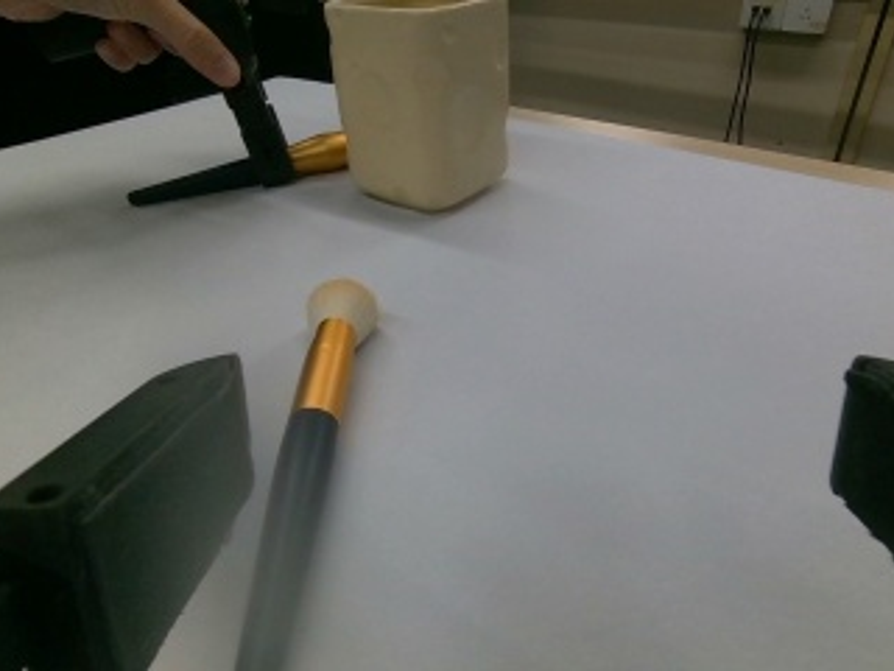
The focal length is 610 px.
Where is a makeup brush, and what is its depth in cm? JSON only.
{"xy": [345, 311], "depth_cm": 23.7}
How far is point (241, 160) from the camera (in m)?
0.397
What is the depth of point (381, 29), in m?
0.308
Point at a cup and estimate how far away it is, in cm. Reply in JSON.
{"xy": [417, 48], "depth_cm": 30.1}
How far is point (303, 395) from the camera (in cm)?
20.5
